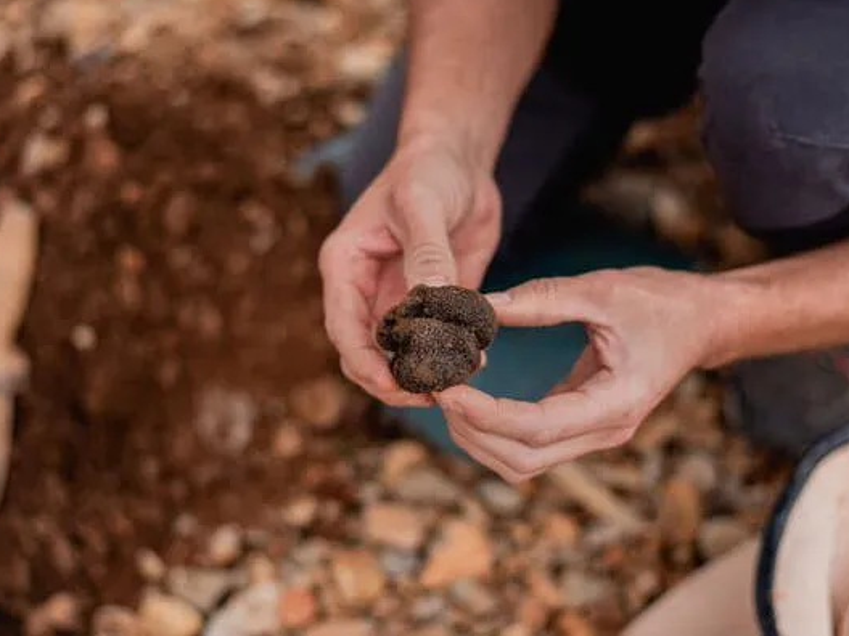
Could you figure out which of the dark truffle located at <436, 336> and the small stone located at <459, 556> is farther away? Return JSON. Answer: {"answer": "small stone"}
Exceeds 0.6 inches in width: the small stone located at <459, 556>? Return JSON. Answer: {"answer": true}
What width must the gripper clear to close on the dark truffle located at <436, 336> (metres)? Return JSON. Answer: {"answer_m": 0.047}
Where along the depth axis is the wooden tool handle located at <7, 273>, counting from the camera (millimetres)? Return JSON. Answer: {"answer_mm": 970}
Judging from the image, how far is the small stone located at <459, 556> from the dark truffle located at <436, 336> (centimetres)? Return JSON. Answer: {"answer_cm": 27.6}
